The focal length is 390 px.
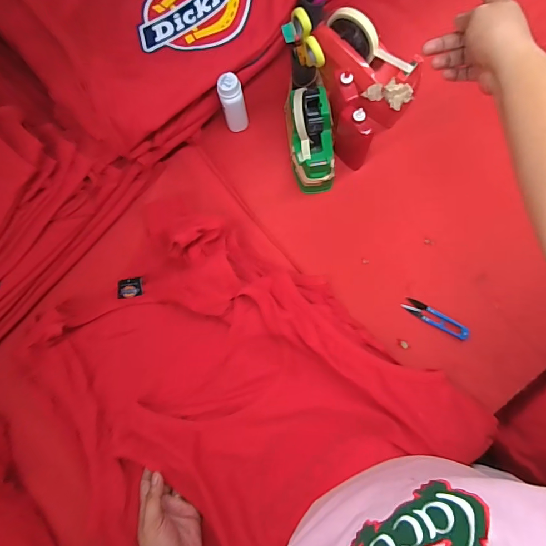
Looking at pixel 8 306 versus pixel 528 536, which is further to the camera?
pixel 8 306

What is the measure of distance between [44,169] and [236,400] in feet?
1.437

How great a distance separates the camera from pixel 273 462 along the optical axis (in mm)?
552

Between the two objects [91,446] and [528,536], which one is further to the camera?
[91,446]

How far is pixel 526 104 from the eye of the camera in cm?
36.2

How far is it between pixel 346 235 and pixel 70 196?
1.445ft

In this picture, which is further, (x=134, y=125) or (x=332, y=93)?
(x=332, y=93)

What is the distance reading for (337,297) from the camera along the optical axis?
0.609 metres

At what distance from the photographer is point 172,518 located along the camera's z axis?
510mm

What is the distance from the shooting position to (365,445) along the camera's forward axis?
1.791 feet

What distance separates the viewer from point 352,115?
1.863 ft

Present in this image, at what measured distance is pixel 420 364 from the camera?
0.592m

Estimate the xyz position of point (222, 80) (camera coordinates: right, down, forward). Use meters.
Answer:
(-0.078, -0.291, 0.601)

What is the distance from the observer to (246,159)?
2.274ft

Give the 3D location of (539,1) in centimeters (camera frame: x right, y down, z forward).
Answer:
(49.7, -50.4, 75.2)

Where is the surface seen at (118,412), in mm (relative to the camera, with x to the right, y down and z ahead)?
(-228, 205, 554)

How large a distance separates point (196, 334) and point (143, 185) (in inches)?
11.00

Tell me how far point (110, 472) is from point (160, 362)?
170 mm

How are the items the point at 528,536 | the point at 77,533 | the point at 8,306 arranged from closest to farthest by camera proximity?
1. the point at 528,536
2. the point at 77,533
3. the point at 8,306

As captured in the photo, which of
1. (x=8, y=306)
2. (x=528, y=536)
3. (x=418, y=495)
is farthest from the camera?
(x=8, y=306)

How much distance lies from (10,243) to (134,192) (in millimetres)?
204

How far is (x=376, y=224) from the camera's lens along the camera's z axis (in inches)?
25.46

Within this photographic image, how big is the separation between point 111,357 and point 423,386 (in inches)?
18.26
